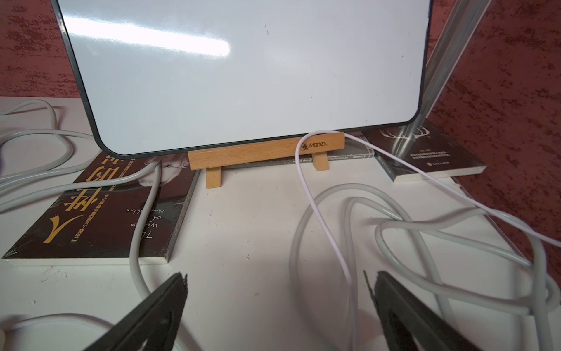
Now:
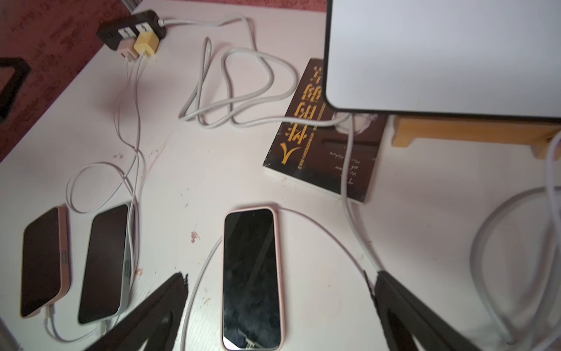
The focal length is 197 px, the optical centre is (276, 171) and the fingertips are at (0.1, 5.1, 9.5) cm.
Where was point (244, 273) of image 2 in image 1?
out of view
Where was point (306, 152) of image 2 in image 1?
[91, 218]
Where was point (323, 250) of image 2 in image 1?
out of view
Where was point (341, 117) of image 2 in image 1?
[144, 169]
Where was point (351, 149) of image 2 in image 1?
[152, 200]
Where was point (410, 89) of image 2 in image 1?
[192, 122]
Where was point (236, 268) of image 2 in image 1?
out of view
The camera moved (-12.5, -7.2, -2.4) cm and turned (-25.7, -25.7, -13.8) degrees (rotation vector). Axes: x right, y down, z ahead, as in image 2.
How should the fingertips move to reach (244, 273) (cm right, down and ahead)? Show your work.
In image 1: out of view, so can't triangulate
Estimated depth: about 24.6 cm
Right of the camera: about -4.0 cm
Down from the camera: about 11.8 cm
Offset = (right, down, depth) - fingertips = (-4.0, 11.8, 24.6) - (0.1, 5.1, 9.5) = (-4.1, 6.7, 15.1) cm
Is that point where the fingertips would close? no
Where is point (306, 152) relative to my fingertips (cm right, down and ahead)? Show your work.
In image 1: (91, 218)
Lens distortion: small
Without the rotation = (91, 218) rotated by (25.7, 25.7, 13.8) degrees = (216, 100)
Parallax in x = 216 - 306 = -90 px
Pixels from centre = 216 - 276 = -60 px
Depth = (focal length * move right - pixels from centre * move ahead) / parallax = (197 * (-12.5) - (-60) * (-2.4)) / (-90) = (-2462.5 - 144) / (-90) = -2606.5 / (-90) = 29.0 cm
Right of the camera = (x - centre x) * depth / focal length = (306 - 276) * 29.0 / 197 = 4.4 cm
Down from the camera = (y - centre y) * depth / focal length = (152 - 171) * 29.0 / 197 = -2.8 cm
Offset = (right, down, depth) - fingertips = (4.4, -2.8, 29.0) - (0.1, 5.1, 9.5) = (4.3, -7.9, 19.5) cm
Is that point where the fingertips would close? no
